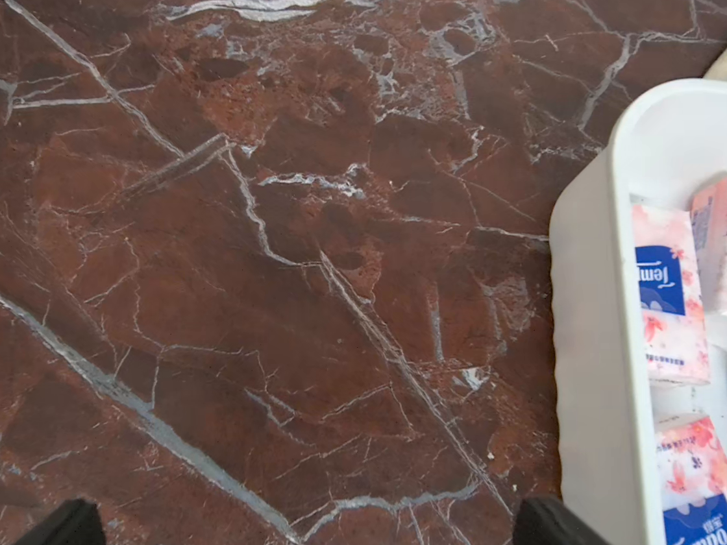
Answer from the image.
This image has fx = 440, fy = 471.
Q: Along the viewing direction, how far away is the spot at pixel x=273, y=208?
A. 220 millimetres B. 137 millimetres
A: A
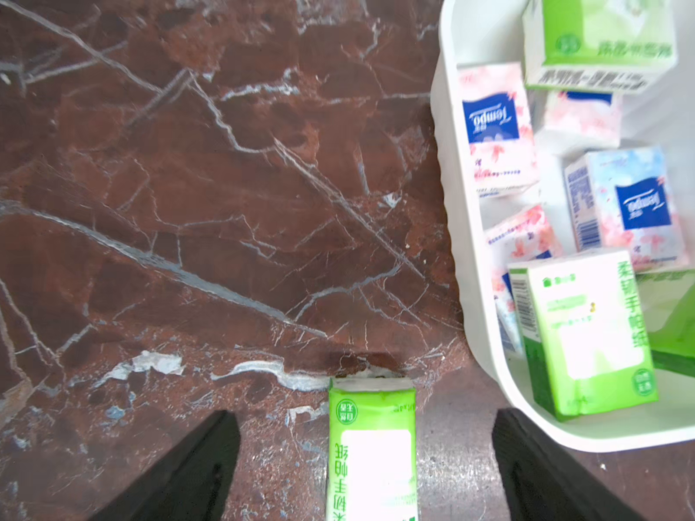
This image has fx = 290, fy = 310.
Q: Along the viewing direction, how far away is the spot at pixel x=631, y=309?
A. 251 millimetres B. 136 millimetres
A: B
